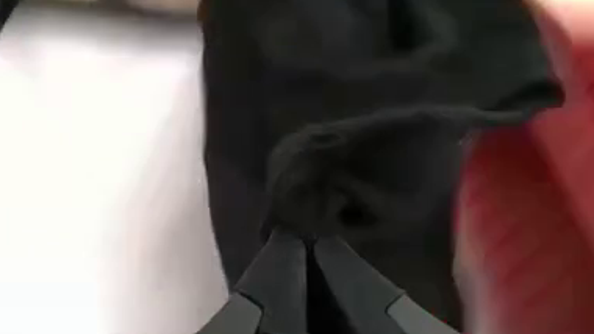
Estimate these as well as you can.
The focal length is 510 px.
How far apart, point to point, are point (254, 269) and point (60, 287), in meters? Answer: 0.466 m.
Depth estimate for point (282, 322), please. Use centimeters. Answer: 6.6 cm.
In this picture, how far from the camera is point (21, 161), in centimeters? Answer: 56.6 cm.
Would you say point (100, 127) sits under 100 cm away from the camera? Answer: Yes.
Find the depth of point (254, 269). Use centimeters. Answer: 8.2 cm.
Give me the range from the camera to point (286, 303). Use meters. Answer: 0.071 m.
